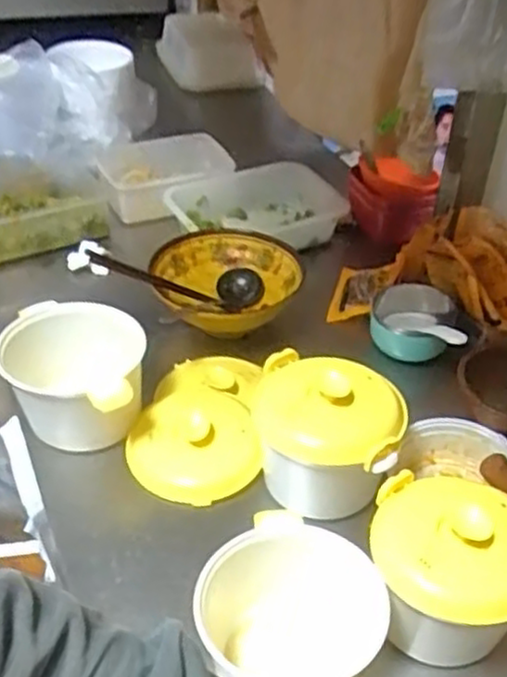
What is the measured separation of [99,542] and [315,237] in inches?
28.14

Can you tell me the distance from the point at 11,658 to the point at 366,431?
1.663 feet

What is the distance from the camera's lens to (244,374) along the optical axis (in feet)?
3.349

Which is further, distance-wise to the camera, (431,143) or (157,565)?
(431,143)

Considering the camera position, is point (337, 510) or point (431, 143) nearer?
point (337, 510)

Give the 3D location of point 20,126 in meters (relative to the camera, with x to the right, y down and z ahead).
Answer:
(-0.489, -0.427, 1.721)

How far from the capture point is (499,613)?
1.952 feet

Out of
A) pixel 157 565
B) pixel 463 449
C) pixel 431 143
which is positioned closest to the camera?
pixel 157 565

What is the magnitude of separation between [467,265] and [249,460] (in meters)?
0.440

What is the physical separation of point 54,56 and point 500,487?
144.3 centimetres

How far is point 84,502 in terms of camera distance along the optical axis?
88.6cm

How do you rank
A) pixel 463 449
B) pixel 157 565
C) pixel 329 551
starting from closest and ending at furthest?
pixel 329 551 < pixel 157 565 < pixel 463 449

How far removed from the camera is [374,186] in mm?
1351

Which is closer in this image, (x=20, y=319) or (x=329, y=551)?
(x=329, y=551)

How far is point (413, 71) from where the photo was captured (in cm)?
109.3

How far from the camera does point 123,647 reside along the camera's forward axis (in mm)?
357

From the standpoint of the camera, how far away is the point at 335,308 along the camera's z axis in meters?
1.194

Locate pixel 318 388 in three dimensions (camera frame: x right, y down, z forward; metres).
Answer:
(0.074, 0.060, 0.823)

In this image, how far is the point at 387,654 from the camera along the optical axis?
687mm

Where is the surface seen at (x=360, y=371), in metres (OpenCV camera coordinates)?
(0.127, 0.043, 0.860)

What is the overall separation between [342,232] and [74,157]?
0.574m

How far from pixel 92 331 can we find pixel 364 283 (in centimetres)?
48.4

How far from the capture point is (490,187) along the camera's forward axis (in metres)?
1.432
